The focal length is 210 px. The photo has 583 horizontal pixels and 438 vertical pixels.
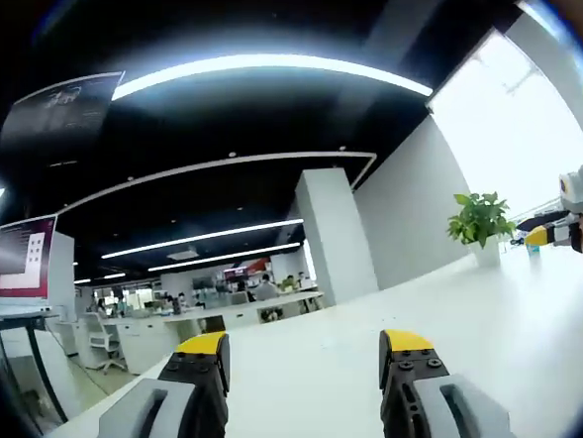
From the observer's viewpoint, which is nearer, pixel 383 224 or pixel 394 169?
pixel 394 169

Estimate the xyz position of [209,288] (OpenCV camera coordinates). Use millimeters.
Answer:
(-1820, 1499, 4177)

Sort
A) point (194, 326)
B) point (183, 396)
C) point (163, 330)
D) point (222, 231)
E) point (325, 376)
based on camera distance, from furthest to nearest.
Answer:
point (222, 231) → point (194, 326) → point (163, 330) → point (325, 376) → point (183, 396)

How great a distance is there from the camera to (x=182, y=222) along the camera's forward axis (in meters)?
3.564

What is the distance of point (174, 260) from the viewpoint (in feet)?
14.397

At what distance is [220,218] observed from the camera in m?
3.863

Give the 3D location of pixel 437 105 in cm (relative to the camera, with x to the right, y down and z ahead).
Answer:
(169.0, -138.9, 175.2)

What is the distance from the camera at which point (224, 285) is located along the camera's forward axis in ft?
13.974

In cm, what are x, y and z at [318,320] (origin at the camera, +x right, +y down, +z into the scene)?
(10.7, 40.9, 77.4)

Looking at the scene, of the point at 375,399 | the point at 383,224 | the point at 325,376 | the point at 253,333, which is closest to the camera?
the point at 375,399

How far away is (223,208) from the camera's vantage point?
356.7 cm

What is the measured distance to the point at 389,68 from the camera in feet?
4.852

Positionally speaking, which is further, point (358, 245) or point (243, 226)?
point (243, 226)

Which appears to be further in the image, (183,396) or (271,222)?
(271,222)

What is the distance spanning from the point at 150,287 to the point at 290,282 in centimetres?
352.1

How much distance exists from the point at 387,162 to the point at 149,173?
3.375 m

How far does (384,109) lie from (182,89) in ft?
7.111

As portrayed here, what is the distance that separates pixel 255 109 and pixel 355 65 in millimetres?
1059

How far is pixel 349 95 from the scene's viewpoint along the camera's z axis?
1.889m

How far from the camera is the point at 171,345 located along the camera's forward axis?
176.8 centimetres

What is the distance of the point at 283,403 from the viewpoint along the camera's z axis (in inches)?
8.40

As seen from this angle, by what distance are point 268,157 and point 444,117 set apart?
2242 millimetres

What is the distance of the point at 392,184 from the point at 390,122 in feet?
3.183
